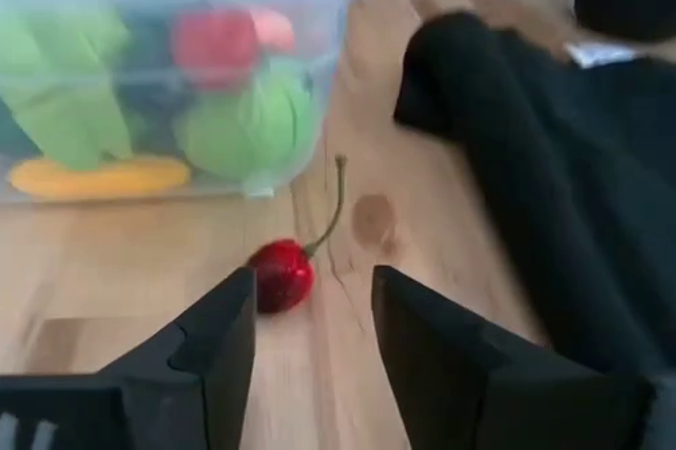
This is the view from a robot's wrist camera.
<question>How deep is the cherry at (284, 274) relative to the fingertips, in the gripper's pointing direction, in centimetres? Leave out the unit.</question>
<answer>1.9</answer>
